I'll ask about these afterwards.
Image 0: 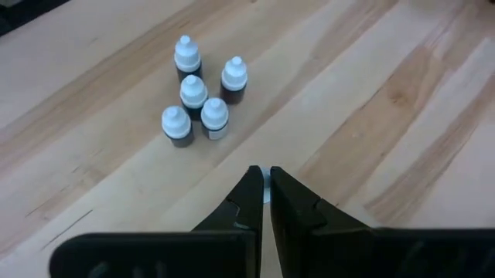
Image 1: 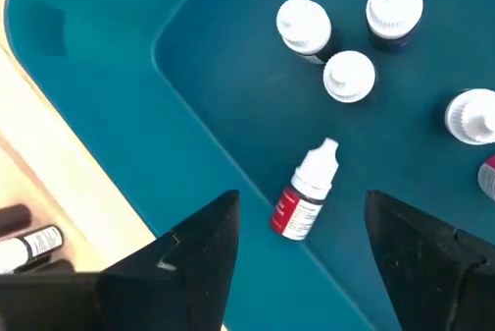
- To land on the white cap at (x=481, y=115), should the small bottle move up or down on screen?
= up
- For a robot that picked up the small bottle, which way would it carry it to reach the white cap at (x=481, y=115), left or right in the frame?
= right
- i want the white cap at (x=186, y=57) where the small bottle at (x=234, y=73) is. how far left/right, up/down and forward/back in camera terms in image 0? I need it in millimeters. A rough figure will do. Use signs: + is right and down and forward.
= (+31, +11, -3)
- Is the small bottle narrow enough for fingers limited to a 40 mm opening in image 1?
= Yes.
